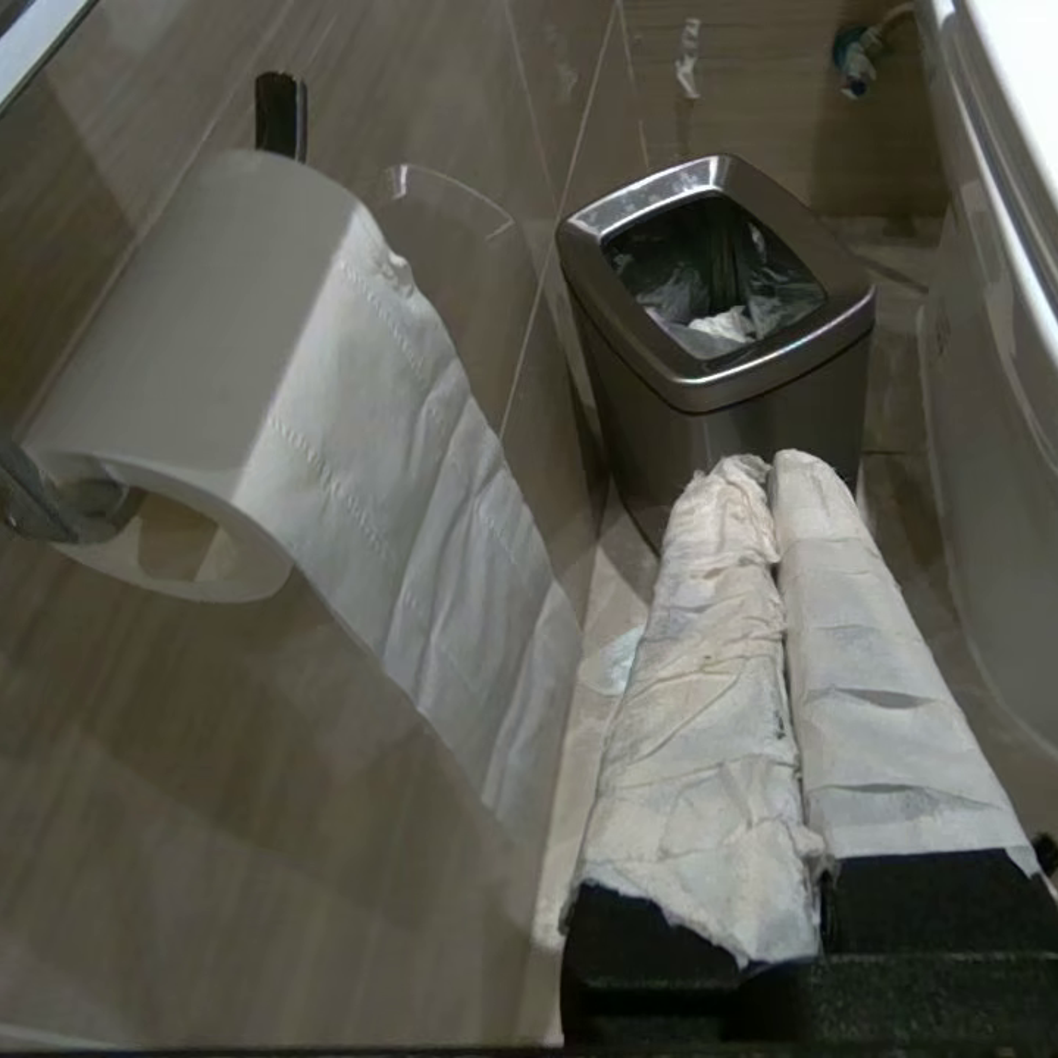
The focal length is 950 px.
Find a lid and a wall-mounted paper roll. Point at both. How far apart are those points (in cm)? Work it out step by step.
Lid: pixel (700, 384), depth ≈ 64.0 cm
Wall-mounted paper roll: pixel (262, 394), depth ≈ 22.7 cm
Difference across the image ≈ 13.9 cm
Depth difference = 64.0 − 22.7 = 41.3 cm
Straight-line distance = √(difference across the image² + depth difference²) = √(13.9² + 41.3²) = 43.6 cm
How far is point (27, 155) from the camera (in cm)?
26.2
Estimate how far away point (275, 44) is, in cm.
36.4
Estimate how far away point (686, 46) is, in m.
0.982
